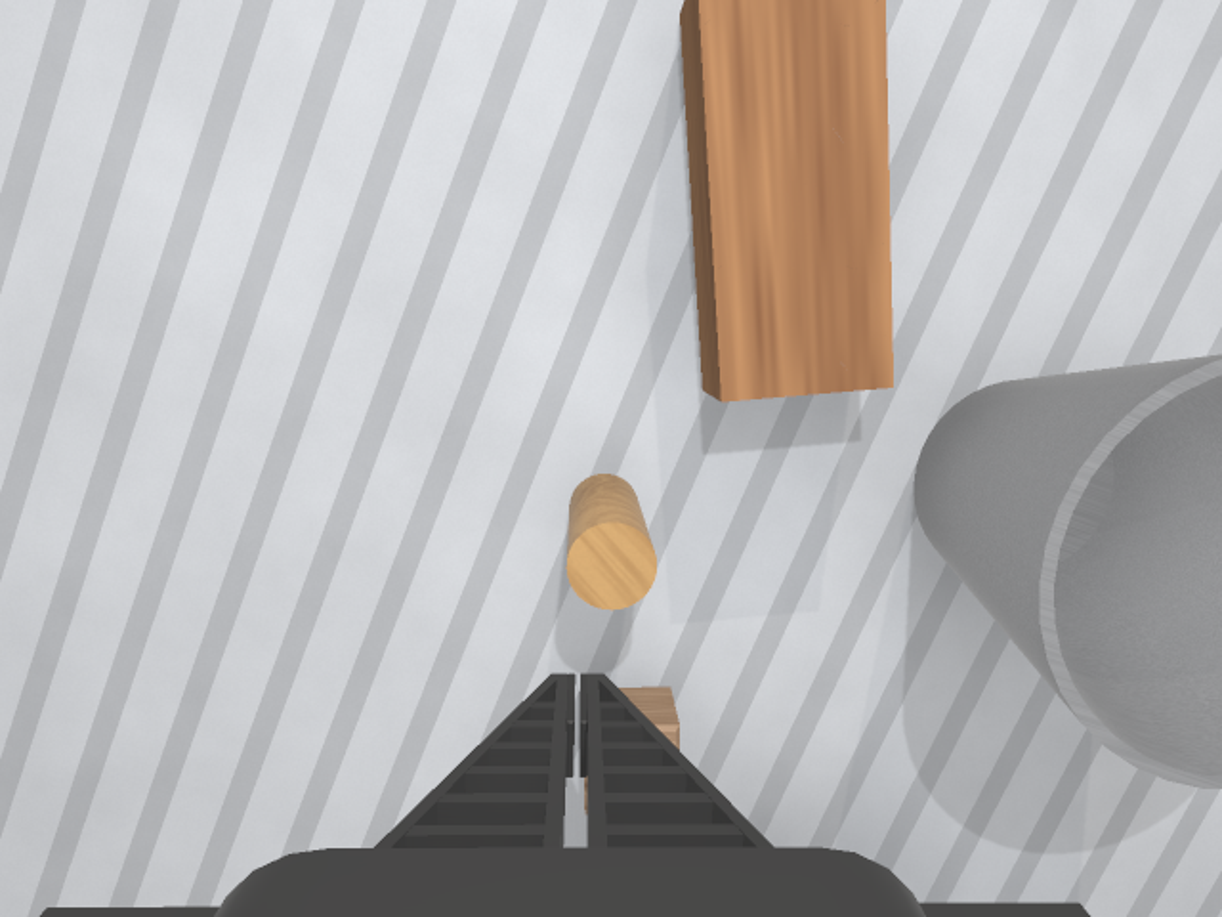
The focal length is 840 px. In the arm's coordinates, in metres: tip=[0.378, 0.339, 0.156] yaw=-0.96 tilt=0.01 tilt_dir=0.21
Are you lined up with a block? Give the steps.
Block: at (789, 195)
Going straight down, the gripper lands at: (577, 547)
Offset right in the picture ≈ 0.052 m
Offset up in the picture ≈ 0.102 m
Picture right, in the arm's axes = (cos(yaw), sin(yaw)) = (cos(-0.96), sin(-0.96)) = (0.574, -0.819)
Picture up, in the arm's axes = (-sin(yaw), cos(yaw)) = (0.819, 0.574)
Move = offset right · picture right + offset up · picture up = 0.052 · (0.574, -0.819) + 0.102 · (0.819, 0.574) = (0.113, 0.016) m
Goal = tip + move = (0.378, 0.339) + (0.113, 0.016) = (0.491, 0.355) m
Distance to move = √(0.113² + 0.016²) = 0.114 m
Lined up (within 0.02 m)? 0.114 ≥ 0.02, so no
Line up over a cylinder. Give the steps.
Cylinder: at (608, 543)
Going straight down, the gripper lands at: (577, 547)
Offset right in the picture ≈ 0.007 m
Offset up in the picture ≈ 0.018 m
Picture right, in the arm's axes = (cos(yaw), sin(yaw)) = (cos(-0.96), sin(-0.96)) = (0.574, -0.819)
Picture up, in the arm's axes = (-sin(yaw), cos(yaw)) = (0.819, 0.574)
Move = offset right · picture right + offset up · picture up = 0.007 · (0.574, -0.819) + 0.018 · (0.819, 0.574) = (0.019, 0.005) m
Goal = tip + move = (0.378, 0.339) + (0.019, 0.005) = (0.397, 0.344) m
Distance to move = √(0.019² + 0.005²) = 0.01965 m
Lined up before the move (within 0.02 m)? 0.01965 < 0.02, so yes
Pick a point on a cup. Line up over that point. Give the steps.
Cup: at (1112, 553)
Going straight down, the gripper lands at: (577, 547)
Offset right in the picture ≈ 0.161 m
Offset up in the picture ≈ 0.003 m
Picture right, in the arm's axes = (cos(yaw), sin(yaw)) = (cos(-0.96), sin(-0.96)) = (0.574, -0.819)
Picture up, in the arm's axes = (-sin(yaw), cos(yaw)) = (0.819, 0.574)
Move = offset right · picture right + offset up · picture up = 0.161 · (0.574, -0.819) + 0.003 · (0.819, 0.574) = (0.095, -0.130) m
Goal = tip + move = (0.378, 0.339) + (0.095, -0.130) = (0.473, 0.209) m
Distance to move = √(0.095² + (-0.130)²) = 0.161 m
Lined up before the move (within 0.02 m)? 0.161 ≥ 0.02, so no
